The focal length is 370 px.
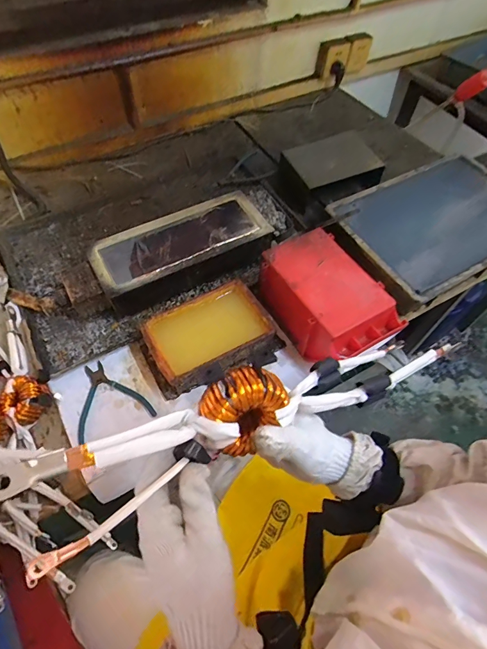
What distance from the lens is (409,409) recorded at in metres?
1.50

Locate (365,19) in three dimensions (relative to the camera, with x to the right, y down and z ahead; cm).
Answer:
(40.5, -101.3, 121.2)

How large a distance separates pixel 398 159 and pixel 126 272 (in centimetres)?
88.6

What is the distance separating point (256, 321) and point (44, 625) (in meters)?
0.54

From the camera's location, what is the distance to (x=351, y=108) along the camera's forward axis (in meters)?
1.20

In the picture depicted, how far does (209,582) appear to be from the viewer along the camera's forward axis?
0.847 feet

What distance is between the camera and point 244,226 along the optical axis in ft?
2.39

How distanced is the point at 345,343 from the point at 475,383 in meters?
1.36

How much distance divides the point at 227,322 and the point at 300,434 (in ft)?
1.22

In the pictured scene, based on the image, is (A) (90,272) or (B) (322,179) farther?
(B) (322,179)

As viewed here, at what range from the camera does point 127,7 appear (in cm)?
81.0

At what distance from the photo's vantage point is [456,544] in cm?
23.7

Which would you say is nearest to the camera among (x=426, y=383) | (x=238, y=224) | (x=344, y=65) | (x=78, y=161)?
(x=238, y=224)

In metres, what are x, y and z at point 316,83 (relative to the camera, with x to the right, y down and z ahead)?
(0.248, -0.815, 1.234)

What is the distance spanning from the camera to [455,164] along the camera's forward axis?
0.87 meters

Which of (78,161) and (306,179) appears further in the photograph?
(78,161)

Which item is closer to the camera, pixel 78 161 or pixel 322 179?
pixel 322 179

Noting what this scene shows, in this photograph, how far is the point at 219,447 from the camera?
307mm

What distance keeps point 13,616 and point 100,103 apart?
3.519ft

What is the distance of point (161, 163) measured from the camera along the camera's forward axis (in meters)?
0.99

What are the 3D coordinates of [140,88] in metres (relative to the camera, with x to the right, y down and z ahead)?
(-0.273, -0.623, 0.964)

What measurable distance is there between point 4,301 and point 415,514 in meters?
0.74

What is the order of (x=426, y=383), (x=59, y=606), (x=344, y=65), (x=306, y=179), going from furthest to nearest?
(x=426, y=383) → (x=344, y=65) → (x=306, y=179) → (x=59, y=606)
